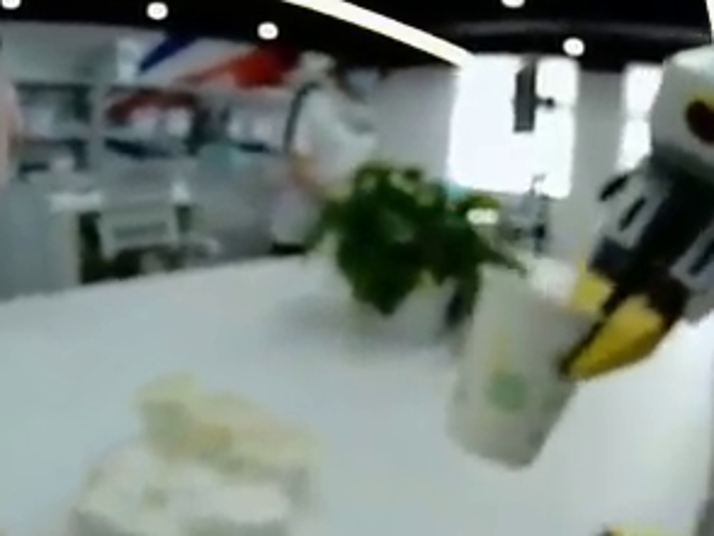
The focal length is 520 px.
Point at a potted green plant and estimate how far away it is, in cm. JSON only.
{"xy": [411, 241], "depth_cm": 78.2}
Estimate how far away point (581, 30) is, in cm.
382.7
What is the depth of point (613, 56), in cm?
422.5
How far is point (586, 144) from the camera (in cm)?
470.2
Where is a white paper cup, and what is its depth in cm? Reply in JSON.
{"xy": [513, 391], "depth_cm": 21.3}
